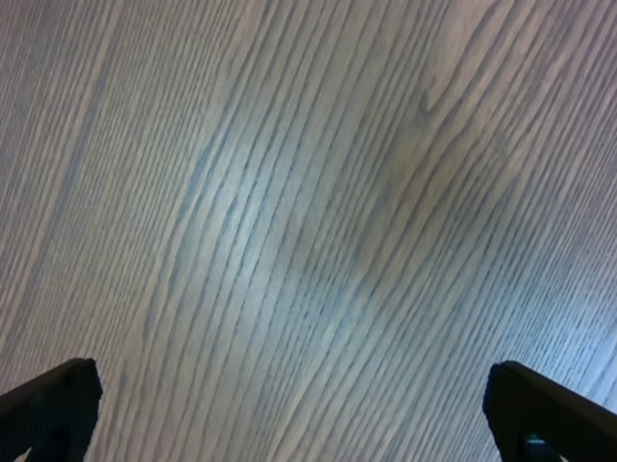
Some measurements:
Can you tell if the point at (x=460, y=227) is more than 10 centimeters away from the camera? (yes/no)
yes
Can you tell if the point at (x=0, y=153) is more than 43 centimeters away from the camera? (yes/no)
no
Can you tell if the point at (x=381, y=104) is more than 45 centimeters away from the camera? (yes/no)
no
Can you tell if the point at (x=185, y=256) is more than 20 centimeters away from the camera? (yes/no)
yes
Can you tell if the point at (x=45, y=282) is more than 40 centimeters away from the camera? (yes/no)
no
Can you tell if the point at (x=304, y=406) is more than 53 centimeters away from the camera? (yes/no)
no
